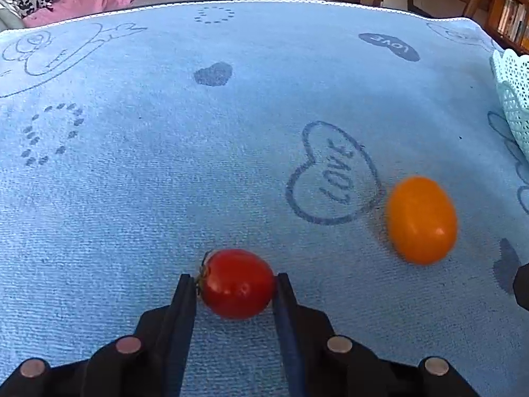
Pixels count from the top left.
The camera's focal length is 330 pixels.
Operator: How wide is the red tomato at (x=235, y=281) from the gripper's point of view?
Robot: Just about 1.1 inches.
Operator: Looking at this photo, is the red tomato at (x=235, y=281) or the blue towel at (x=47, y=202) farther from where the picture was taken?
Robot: The blue towel is deeper.
